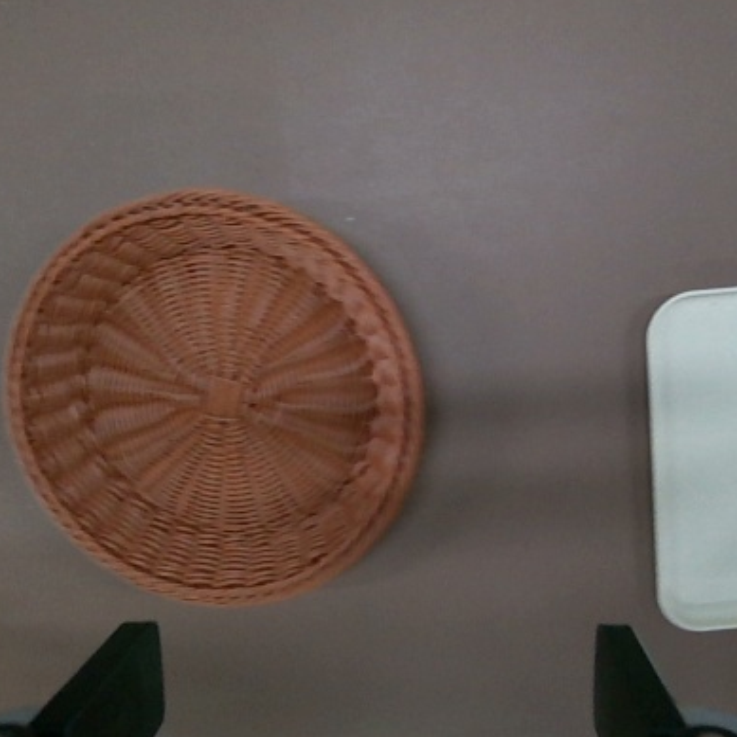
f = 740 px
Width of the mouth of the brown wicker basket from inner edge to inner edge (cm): 27.4
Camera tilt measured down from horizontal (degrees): 79
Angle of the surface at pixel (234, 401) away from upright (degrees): 89
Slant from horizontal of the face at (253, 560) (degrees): 50
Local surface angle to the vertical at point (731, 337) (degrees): 90
